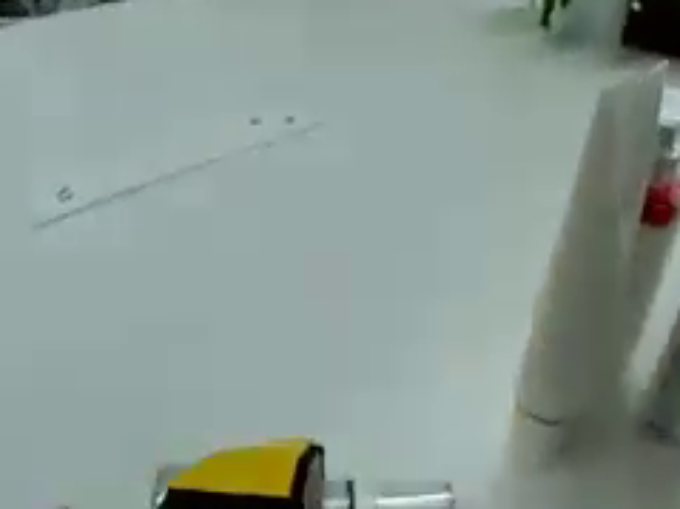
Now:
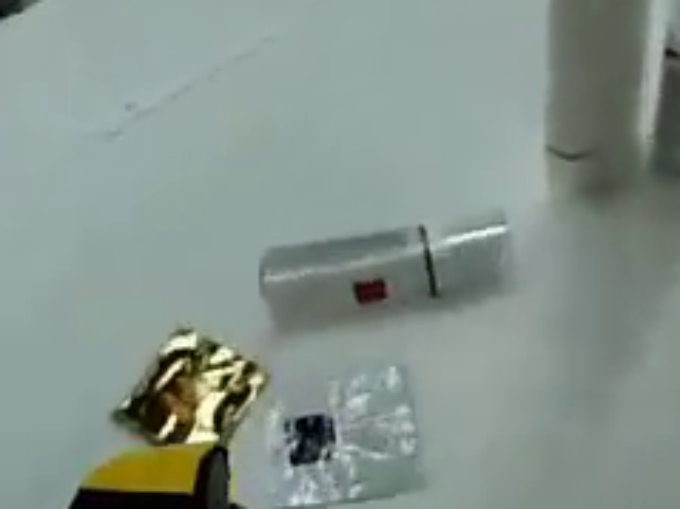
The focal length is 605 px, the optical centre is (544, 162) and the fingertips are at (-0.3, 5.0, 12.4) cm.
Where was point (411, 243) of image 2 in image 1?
[332, 503]
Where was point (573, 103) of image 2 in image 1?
[561, 362]
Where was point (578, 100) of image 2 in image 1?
[569, 360]
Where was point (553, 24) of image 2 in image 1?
[558, 262]
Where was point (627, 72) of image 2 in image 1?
[632, 321]
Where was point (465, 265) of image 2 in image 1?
out of view
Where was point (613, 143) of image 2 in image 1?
[600, 404]
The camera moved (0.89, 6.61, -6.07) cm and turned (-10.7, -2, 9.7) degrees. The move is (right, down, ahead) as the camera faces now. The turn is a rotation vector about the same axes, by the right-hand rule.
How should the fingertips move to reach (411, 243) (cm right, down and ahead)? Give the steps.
Same point in image 1: (332, 503)
Lens distortion: too large to triangulate
Depth: about 27.6 cm
Right of the camera: about -6.2 cm
Down from the camera: about 3.8 cm
Offset = (right, down, depth) - fingertips = (-6.2, 3.8, 27.6) - (-0.3, 5.0, 12.4) = (-5.9, -1.2, 15.2) cm
Between the fingers? no
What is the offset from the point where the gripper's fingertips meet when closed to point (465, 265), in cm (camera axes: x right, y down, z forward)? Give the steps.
Same point in image 1: out of view, so can't triangulate
Depth: about 28.5 cm
Right of the camera = (x - centre x) * depth / focal length = (465 - 544) * 28.5 / 605 = -3.7 cm
Down from the camera = (y - centre y) * depth / focal length = (265 - 162) * 28.5 / 605 = 4.9 cm
Offset = (right, down, depth) - fingertips = (-3.7, 4.9, 28.5) - (-0.3, 5.0, 12.4) = (-3.4, -0.1, 16.1) cm
Between the fingers? no
